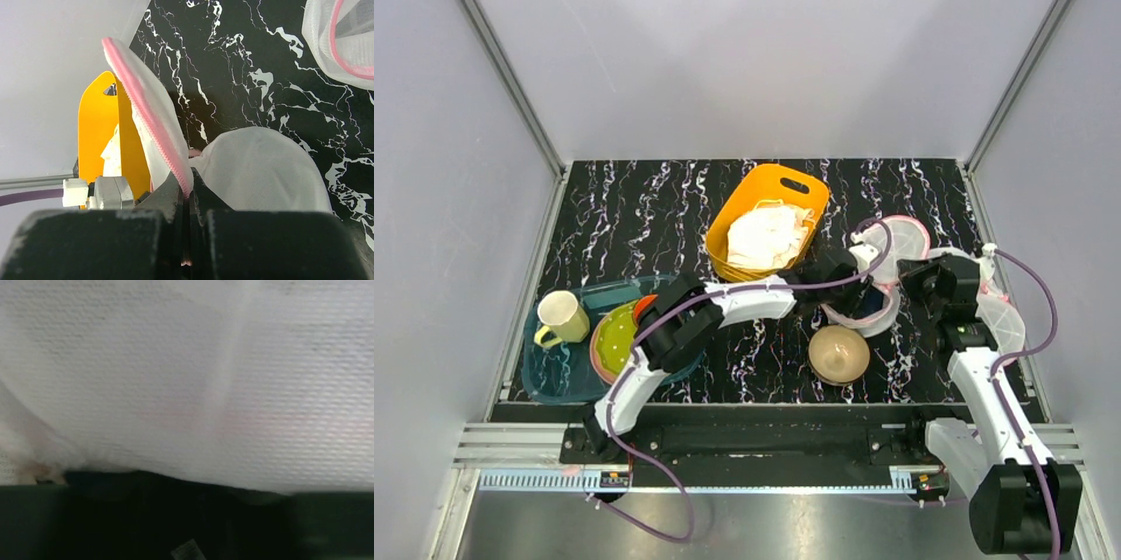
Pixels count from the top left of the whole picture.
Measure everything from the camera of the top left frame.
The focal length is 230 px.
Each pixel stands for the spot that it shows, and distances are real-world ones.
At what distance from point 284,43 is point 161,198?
0.859ft

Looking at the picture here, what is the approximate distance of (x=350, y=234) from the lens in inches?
8.61

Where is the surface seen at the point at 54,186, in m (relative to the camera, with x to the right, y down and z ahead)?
(-0.550, 0.183, 0.931)

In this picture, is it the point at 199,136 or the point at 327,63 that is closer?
the point at 327,63

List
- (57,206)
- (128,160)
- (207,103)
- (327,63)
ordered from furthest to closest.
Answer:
(57,206)
(207,103)
(128,160)
(327,63)

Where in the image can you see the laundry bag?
[257,169]

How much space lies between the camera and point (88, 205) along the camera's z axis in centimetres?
18.8

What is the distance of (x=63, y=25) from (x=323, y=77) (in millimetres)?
515

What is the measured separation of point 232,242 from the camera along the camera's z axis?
3.1 cm

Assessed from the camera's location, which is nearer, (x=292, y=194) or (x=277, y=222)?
(x=277, y=222)

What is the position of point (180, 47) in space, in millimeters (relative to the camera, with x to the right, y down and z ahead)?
(-16, -176, 423)

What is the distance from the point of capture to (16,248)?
0.102 feet

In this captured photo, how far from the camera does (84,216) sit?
34mm

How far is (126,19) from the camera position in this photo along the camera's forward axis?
52.8cm

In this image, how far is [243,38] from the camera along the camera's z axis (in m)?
0.317

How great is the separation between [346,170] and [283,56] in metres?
0.146

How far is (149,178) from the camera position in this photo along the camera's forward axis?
0.358 metres

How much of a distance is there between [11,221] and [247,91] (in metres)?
0.915
